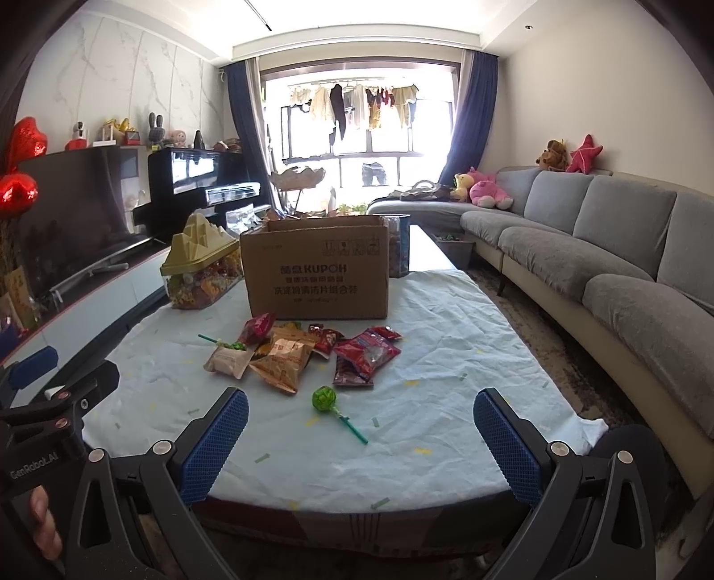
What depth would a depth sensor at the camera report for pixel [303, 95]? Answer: 281 centimeters
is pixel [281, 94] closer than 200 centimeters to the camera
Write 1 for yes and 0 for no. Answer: 0
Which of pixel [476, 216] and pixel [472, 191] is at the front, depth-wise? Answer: pixel [476, 216]
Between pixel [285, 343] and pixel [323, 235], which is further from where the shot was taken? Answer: pixel [323, 235]
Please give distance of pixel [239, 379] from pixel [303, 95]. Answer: 389 centimeters
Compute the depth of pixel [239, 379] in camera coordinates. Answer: 31 centimeters
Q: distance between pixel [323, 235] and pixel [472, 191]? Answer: 243 centimeters
